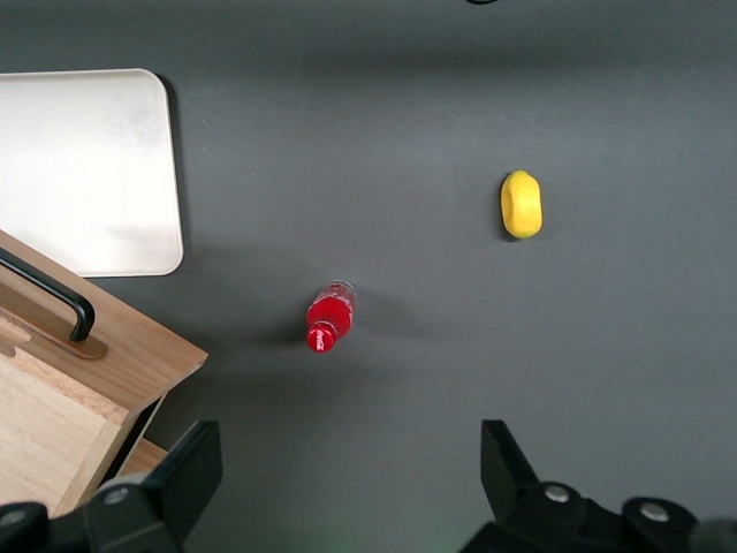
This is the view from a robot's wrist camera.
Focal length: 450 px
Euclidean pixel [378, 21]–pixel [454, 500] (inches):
27
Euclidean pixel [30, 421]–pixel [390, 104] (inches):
20
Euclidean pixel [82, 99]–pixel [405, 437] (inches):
25
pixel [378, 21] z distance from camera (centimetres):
56
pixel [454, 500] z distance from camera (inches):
27
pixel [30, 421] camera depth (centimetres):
32
